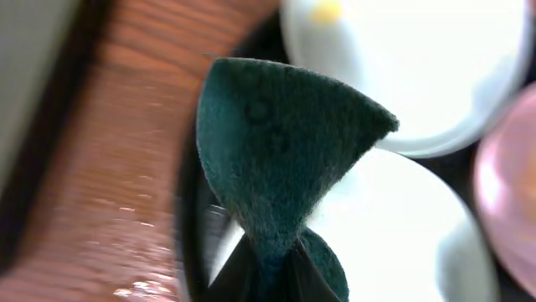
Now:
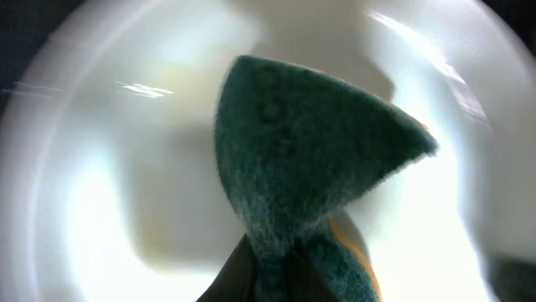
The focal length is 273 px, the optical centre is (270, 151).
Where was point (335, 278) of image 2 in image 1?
moved
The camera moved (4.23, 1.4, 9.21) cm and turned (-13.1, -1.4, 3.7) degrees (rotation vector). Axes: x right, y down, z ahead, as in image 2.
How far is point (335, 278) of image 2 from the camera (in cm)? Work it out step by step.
Match in image 1: it moved, so can't triangulate
Estimated depth ≈ 10.1 cm
